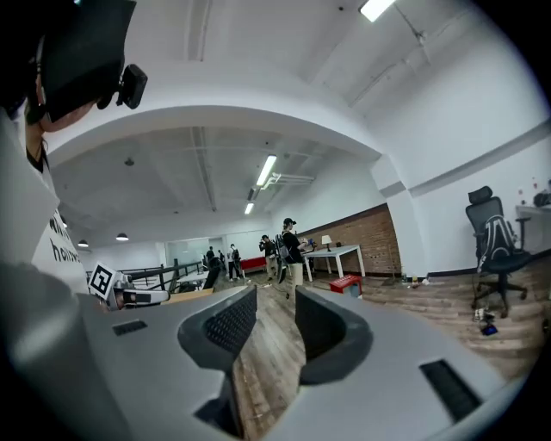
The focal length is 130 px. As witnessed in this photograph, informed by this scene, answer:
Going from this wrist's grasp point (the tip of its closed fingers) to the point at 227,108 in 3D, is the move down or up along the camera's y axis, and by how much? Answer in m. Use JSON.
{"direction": "up", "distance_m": 0.957}

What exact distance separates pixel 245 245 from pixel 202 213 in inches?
103.20

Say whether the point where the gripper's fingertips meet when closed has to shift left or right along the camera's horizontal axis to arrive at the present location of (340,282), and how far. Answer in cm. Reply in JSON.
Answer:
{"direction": "right", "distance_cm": 76.2}

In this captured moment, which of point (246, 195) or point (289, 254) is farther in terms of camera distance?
point (246, 195)

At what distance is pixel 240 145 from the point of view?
2.664 m

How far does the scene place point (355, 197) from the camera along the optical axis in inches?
98.18

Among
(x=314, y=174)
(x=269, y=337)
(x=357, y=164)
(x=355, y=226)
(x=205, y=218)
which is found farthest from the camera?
(x=205, y=218)

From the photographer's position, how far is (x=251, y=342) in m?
1.208

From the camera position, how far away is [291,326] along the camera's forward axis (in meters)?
1.438

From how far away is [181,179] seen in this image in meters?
3.360

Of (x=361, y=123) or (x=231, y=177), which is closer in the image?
(x=361, y=123)

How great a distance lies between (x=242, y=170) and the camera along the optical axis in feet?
11.657

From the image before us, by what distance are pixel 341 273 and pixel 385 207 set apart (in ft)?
4.973

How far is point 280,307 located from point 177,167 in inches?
161.67

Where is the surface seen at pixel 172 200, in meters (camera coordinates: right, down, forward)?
(-4.049, -0.924, 4.344)

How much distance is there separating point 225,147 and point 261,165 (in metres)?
1.416

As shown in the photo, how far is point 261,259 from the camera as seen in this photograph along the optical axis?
18.906ft

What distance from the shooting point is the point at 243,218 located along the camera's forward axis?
6326 millimetres

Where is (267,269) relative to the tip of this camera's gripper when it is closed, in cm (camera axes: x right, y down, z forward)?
(-25.8, 156.3, 434.5)

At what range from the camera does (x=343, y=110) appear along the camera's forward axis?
1526 millimetres

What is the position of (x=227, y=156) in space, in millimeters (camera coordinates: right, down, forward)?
(-1165, -1664, 2908)

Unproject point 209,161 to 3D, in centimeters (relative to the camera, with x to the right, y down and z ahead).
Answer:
(-166.1, -158.3, 293.4)

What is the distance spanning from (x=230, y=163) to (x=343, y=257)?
12.648 ft

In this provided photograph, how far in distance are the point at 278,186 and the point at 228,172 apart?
178.0 cm

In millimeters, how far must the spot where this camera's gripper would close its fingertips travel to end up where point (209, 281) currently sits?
1643

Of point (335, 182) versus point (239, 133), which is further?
point (335, 182)

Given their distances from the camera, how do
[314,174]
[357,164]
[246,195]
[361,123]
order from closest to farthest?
[361,123] < [357,164] < [314,174] < [246,195]
